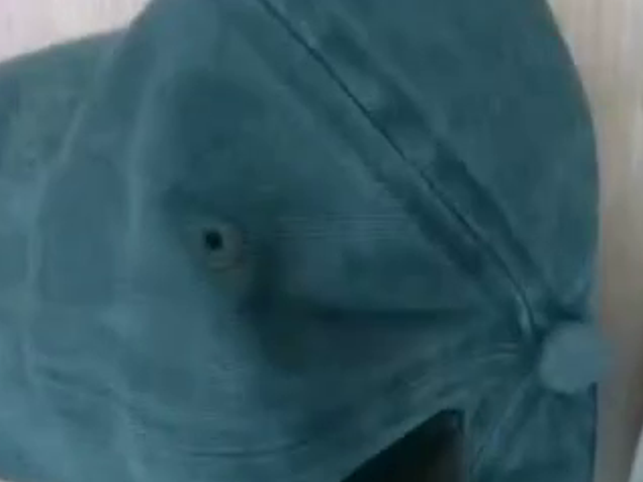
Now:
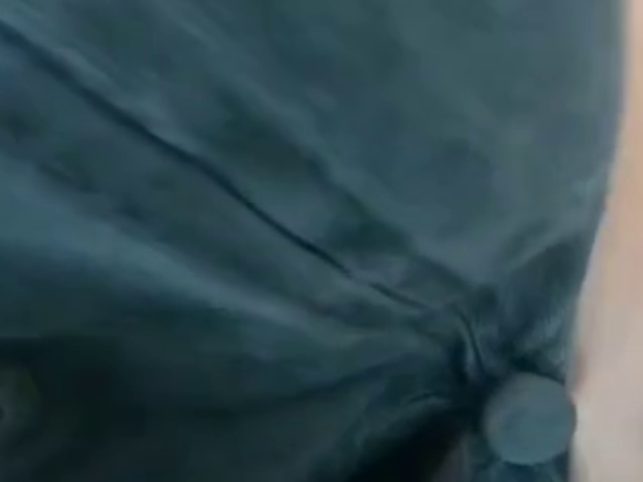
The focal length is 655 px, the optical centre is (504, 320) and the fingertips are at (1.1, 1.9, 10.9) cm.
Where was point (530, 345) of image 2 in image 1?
[568, 299]
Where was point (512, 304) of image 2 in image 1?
[550, 269]
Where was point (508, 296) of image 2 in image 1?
[546, 263]
